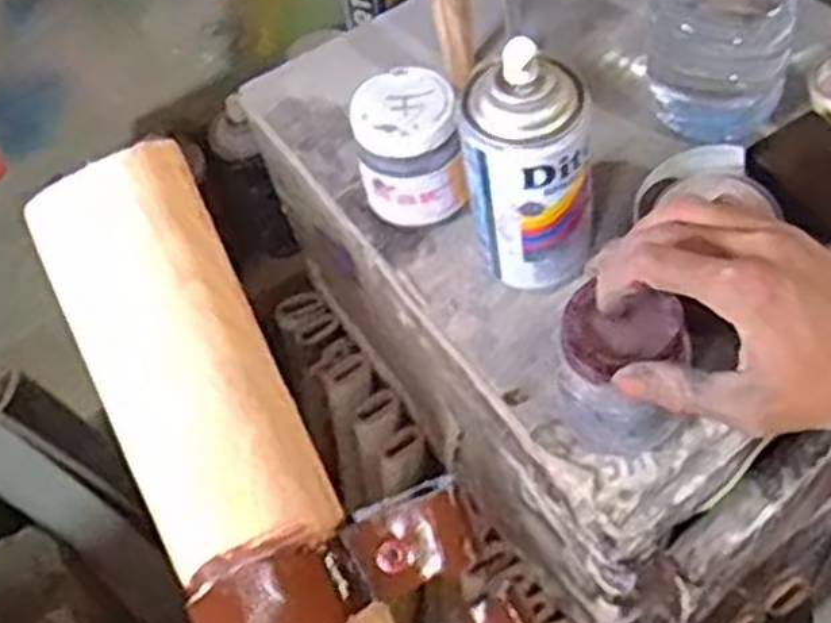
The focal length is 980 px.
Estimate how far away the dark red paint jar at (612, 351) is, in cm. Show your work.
Edge pixels: (591, 278), (591, 450)
True span ~ 8.2 cm
Apparent span = 450 - 278 = 172 px
Depth = focal length * true span / apparent span = 980 * 8.2 / 172 = 46.7 cm
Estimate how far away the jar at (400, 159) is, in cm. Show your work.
Edge pixels: (408, 66), (408, 231)
True span ~ 9.4 cm
Apparent span = 231 - 66 = 165 px
Depth = focal length * true span / apparent span = 980 * 9.4 / 165 = 55.8 cm
